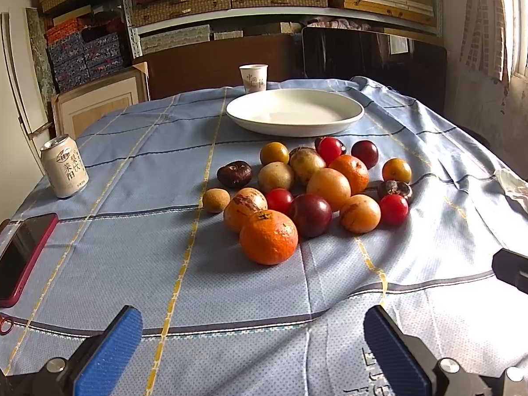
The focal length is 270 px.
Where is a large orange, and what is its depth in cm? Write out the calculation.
Pixel: (269, 234)
Opposite edges: (247, 220), (291, 255)
Span in the image = √((291 - 247)² + (255 - 220)²) = 56 px
True span ≈ 4.4 cm
Distance from the camera = focal length · true span / span in the image = 270 · 4.4 / 56 = 21.2 cm
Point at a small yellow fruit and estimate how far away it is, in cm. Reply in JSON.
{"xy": [215, 200], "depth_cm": 27.9}
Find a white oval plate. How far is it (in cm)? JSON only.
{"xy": [293, 112], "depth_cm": 51.2}
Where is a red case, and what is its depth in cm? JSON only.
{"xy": [24, 276], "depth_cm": 22.9}
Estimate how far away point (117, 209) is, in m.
0.316
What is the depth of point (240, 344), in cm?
15.9
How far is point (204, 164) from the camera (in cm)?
37.6
